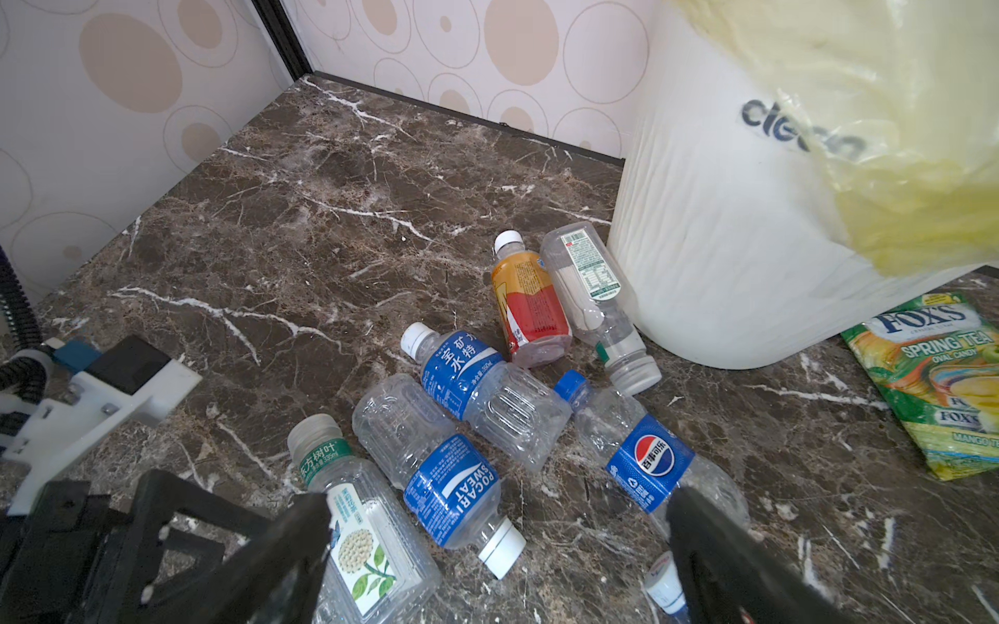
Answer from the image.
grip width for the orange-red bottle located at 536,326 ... 5.3 cm
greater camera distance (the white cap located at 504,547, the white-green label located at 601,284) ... the white-green label
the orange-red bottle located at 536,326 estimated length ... 13.6 cm
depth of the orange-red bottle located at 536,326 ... 30.4 cm
